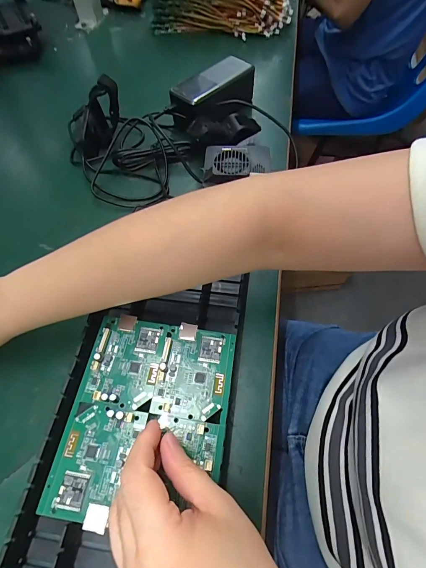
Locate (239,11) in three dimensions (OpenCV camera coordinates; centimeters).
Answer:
(4.8, -49.2, 56.6)

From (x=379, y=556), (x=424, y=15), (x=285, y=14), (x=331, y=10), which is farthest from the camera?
(x=424, y=15)

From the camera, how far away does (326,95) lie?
901 mm

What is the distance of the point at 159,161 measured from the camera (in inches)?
16.41

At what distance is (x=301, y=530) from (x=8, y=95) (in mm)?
870

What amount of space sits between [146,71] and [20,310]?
635 mm

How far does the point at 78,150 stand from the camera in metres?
0.43

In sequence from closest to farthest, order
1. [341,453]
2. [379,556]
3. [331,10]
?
[379,556], [341,453], [331,10]

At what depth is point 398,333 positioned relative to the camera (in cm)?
27.9

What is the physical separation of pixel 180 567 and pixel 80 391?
14.5cm

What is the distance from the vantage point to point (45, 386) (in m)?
0.29

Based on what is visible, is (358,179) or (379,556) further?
(379,556)

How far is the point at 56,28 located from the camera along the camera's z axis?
633 millimetres

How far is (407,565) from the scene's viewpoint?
0.20 meters

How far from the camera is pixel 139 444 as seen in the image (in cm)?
18.4

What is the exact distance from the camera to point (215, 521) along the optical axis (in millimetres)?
161

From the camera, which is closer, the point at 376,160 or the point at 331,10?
the point at 376,160

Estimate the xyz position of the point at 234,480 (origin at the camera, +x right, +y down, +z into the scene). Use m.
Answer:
(0.017, 0.155, 0.247)

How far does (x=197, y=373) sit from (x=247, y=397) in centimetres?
5.6

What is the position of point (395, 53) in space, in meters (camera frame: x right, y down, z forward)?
(0.472, -0.597, 0.812)

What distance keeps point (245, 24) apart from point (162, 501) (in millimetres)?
732

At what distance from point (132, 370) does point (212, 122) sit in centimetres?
33.0

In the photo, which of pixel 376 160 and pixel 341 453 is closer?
pixel 376 160
